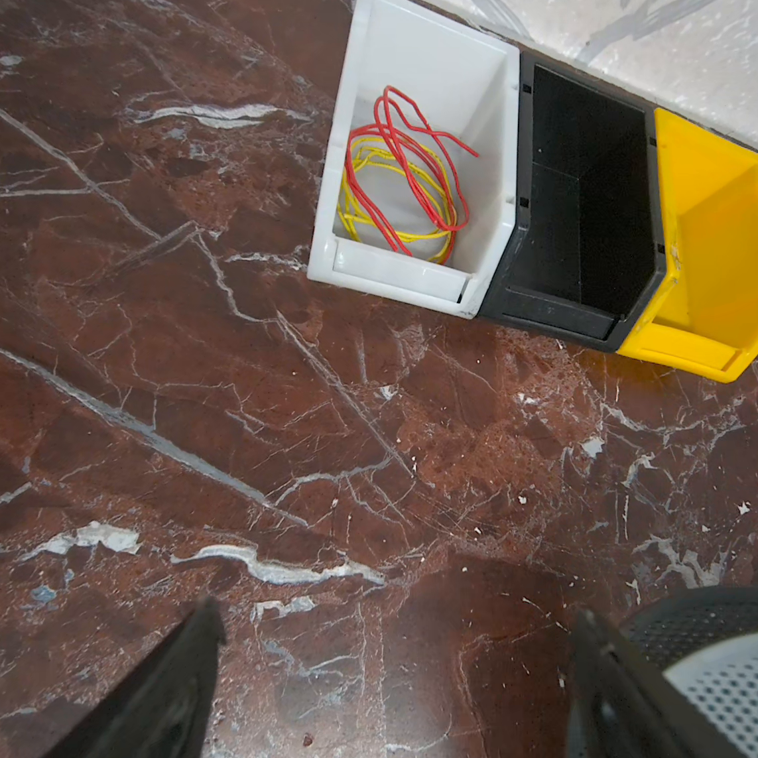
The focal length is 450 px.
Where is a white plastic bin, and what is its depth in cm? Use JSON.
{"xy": [411, 51], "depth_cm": 32.6}
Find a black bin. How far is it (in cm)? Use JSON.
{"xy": [579, 274], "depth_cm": 39.1}
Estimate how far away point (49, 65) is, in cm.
30.2
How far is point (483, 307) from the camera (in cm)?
31.1
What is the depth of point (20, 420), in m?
0.25
